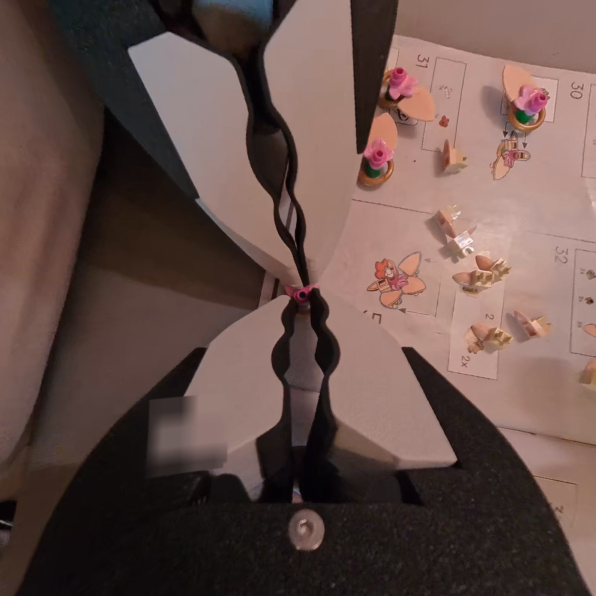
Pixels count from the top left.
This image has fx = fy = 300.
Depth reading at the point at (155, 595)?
It's 4.0 cm away.

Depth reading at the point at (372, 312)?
It's 15.0 cm away.

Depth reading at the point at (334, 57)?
It's 9.4 cm away.

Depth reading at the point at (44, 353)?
It's 13.0 cm away.

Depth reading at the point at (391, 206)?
It's 16.1 cm away.

